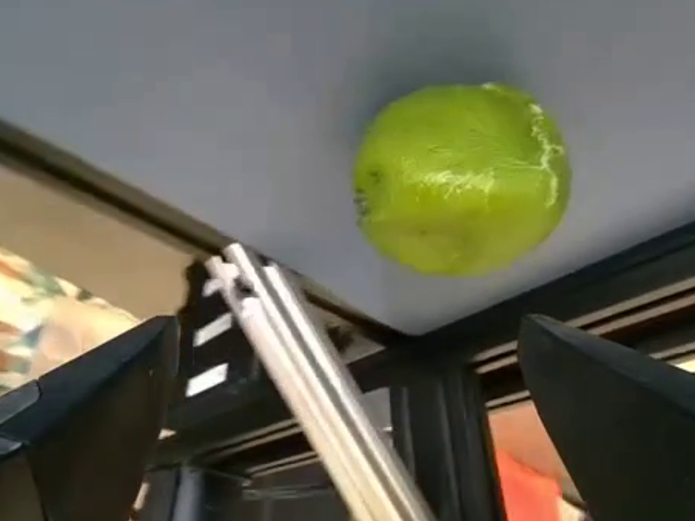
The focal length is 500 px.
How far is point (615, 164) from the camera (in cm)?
16.6
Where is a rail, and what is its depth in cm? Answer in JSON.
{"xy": [287, 370], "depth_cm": 20.3}
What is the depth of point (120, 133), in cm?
16.2
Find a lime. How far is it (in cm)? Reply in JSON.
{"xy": [463, 174], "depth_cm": 12.1}
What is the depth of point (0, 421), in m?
0.063
